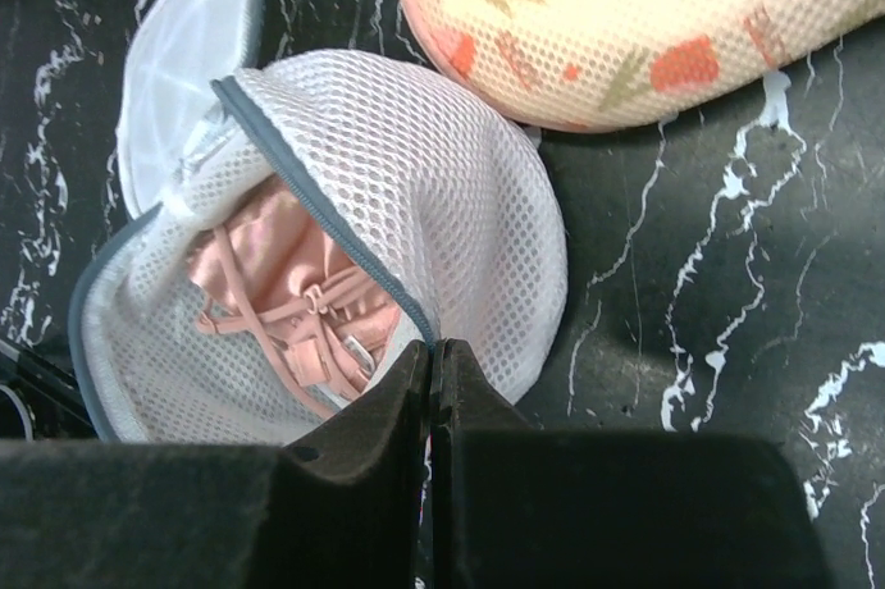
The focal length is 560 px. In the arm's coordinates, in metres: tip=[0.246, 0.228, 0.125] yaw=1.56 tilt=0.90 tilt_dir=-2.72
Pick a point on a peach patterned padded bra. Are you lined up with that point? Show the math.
Peach patterned padded bra: at (295, 295)
Spot straight below the gripper: (516, 320)
Offset right in the picture ≈ -0.093 m
Offset up in the picture ≈ 0.007 m
Picture right, in the arm's axes = (cos(yaw), sin(yaw)) = (cos(1.56), sin(1.56)) = (0.011, 1.000)
Picture up, in the arm's axes = (-sin(yaw), cos(yaw)) = (-1.000, 0.011)
Move = offset right × picture right + offset up × picture up = -0.093 × (0.011, 1.000) + 0.007 × (-1.000, 0.011) = (-0.008, -0.093) m
Goal = tip + move = (0.246, 0.228) + (-0.008, -0.093) = (0.238, 0.135) m
Distance to move = √((-0.008)² + (-0.093)²) = 0.093 m
Lined up (within 0.02 m)? 0.093 ≥ 0.02, so no
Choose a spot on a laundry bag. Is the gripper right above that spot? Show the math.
Laundry bag: at (352, 137)
Spot straight below the gripper: (516, 320)
Offset right in the picture ≈ -0.029 m
Offset up in the picture ≈ 0.059 m
Picture right, in the arm's axes = (cos(yaw), sin(yaw)) = (cos(1.56), sin(1.56)) = (0.011, 1.000)
Picture up, in the arm's axes = (-sin(yaw), cos(yaw)) = (-1.000, 0.011)
Move = offset right × picture right + offset up × picture up = -0.029 × (0.011, 1.000) + 0.059 × (-1.000, 0.011) = (-0.059, -0.028) m
Goal = tip + move = (0.246, 0.228) + (-0.059, -0.028) = (0.187, 0.200) m
Distance to move = √((-0.059)² + (-0.028)²) = 0.065 m
Lined up (within 0.02 m)? 0.065 ≥ 0.02, so no
